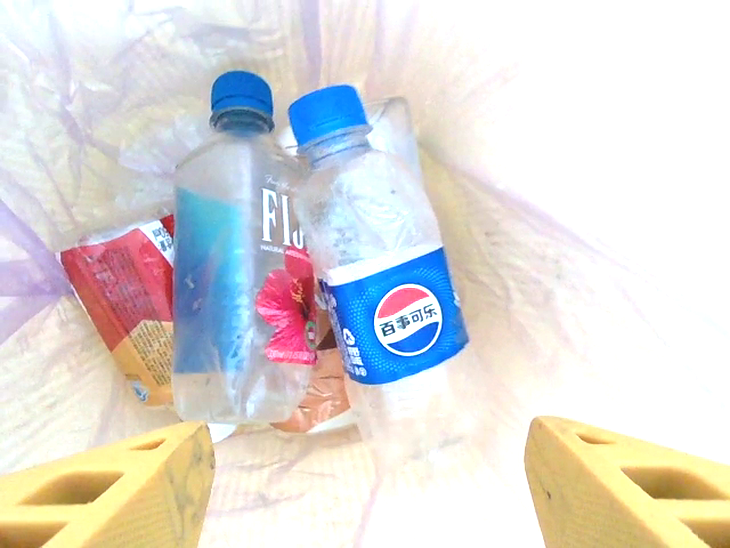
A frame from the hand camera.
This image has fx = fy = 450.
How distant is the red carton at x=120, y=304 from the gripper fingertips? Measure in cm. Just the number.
16.5
